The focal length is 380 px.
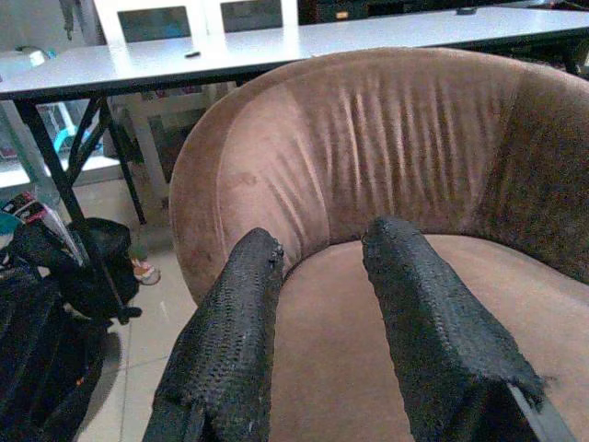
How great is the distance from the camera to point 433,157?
77.0 cm

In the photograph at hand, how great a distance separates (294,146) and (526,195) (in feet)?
1.504

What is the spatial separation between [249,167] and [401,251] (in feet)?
1.859

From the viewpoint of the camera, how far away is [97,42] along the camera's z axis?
139.9 centimetres

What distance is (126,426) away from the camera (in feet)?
2.932

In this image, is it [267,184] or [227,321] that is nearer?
[227,321]

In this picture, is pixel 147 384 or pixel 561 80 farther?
pixel 147 384

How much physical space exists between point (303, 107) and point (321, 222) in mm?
231

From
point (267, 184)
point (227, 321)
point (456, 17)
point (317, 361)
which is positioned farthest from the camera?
point (456, 17)

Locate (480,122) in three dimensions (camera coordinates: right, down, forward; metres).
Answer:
(0.365, -0.195, 0.746)

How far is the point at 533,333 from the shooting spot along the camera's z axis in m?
0.561

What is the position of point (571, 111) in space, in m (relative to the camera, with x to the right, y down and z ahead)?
(0.492, -0.195, 0.670)

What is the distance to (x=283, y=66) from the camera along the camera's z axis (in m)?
0.780

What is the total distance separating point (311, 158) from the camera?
735 mm

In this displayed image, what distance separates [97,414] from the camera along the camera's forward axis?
3.029ft

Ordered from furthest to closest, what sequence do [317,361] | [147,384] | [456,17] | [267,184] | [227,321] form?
1. [456,17]
2. [147,384]
3. [267,184]
4. [317,361]
5. [227,321]

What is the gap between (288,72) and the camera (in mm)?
759

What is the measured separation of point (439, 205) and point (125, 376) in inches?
35.84

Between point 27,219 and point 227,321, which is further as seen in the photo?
point 27,219

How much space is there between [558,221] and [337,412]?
53.4cm

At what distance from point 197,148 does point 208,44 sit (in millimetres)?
692

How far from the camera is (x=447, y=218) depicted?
809mm

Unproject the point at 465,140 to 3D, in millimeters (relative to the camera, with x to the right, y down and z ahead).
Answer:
(338, -162, 756)
